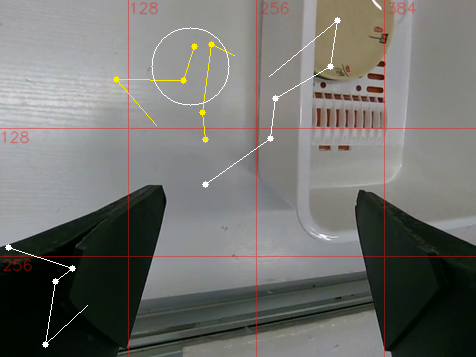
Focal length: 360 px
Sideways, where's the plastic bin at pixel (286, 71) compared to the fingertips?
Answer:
The horizontal offset in the image from the tool tip to the plastic bin at pixel (286, 71) is 0.018 meters right.
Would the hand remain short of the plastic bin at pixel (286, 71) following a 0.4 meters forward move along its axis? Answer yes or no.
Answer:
No
